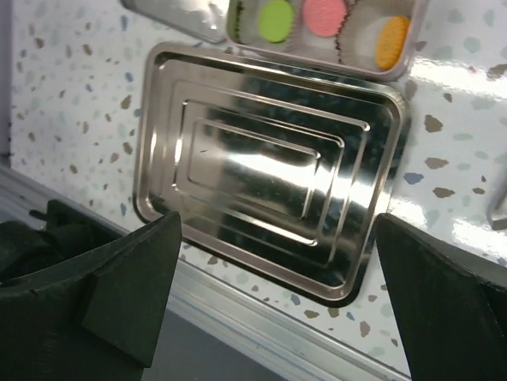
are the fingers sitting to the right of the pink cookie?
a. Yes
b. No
b
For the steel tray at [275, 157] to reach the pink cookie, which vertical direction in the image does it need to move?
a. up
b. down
a
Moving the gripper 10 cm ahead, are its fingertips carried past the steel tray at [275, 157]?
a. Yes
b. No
b
